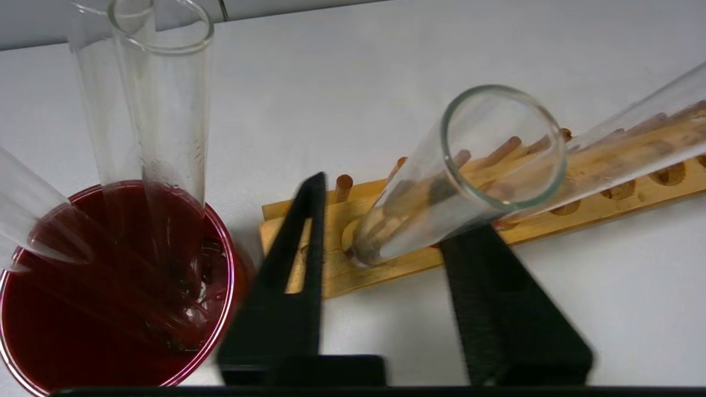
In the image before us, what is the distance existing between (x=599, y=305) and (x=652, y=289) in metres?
0.043

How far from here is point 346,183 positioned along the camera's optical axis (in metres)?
0.163

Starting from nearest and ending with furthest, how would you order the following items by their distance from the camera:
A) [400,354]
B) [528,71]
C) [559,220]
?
[559,220], [400,354], [528,71]

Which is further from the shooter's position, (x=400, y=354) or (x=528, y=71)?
(x=528, y=71)

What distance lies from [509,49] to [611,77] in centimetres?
9.0

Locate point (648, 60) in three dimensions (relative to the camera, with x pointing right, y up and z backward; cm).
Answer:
(25.8, 11.6, -30.4)

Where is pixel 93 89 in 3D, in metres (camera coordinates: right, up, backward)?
(-0.177, 0.074, -0.244)

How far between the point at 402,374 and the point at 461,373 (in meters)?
0.037

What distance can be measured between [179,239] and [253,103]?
0.130 m

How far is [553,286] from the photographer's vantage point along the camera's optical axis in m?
0.238

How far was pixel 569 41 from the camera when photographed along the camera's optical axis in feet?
0.988

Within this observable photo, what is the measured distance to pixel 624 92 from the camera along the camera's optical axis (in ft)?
0.953

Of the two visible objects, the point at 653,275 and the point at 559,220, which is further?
the point at 653,275

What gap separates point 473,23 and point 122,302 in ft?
1.026

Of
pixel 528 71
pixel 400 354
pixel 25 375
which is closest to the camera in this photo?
pixel 25 375

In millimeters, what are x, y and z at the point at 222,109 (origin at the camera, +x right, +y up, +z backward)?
(-90, 61, -251)

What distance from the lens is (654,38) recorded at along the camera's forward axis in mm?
312

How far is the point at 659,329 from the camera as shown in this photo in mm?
236

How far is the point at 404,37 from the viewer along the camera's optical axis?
0.285 meters

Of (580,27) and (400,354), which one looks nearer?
(400,354)

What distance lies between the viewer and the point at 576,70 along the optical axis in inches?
11.51

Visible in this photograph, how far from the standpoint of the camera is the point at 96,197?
0.140m

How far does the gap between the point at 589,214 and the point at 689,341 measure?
16.7 cm
